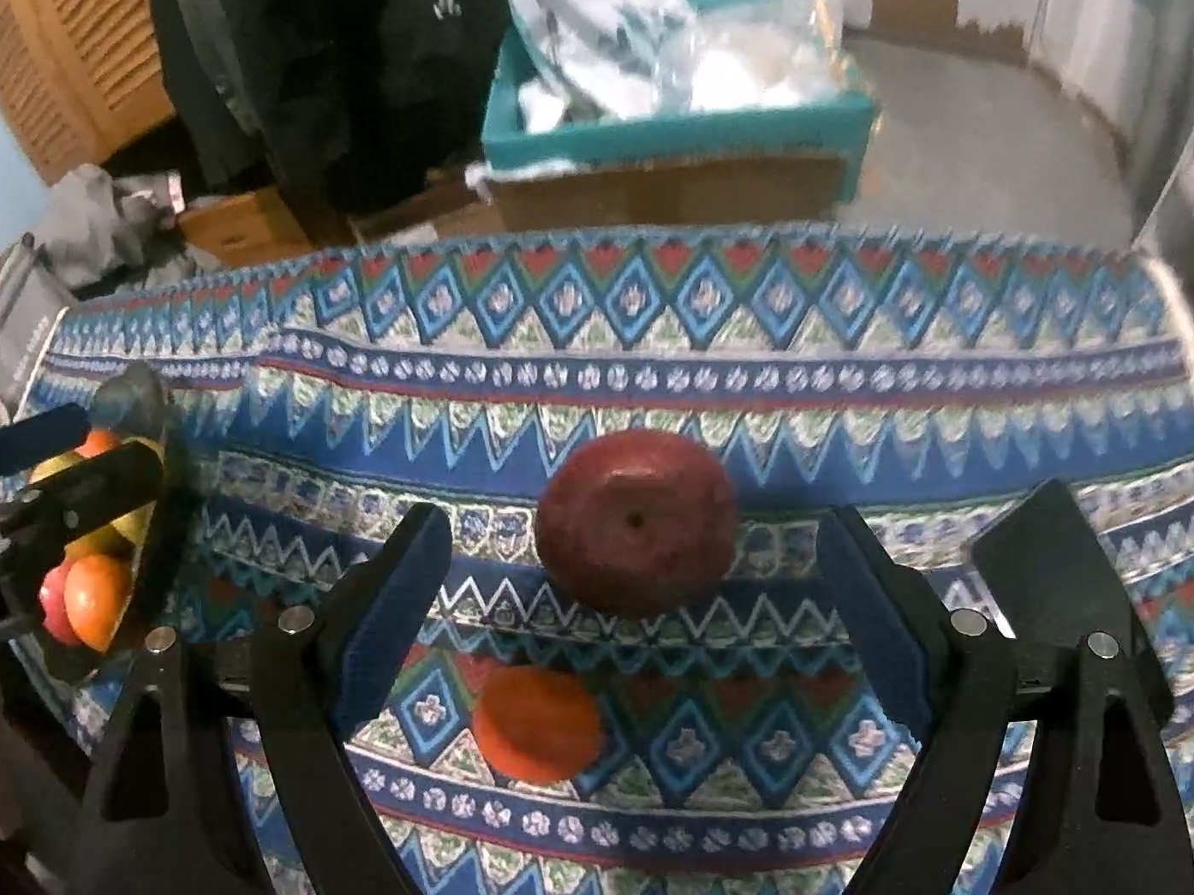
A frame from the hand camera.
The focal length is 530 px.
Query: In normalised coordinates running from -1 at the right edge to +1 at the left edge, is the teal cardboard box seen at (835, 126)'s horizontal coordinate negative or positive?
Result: Negative
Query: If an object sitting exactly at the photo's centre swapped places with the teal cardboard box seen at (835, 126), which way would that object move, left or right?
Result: Right
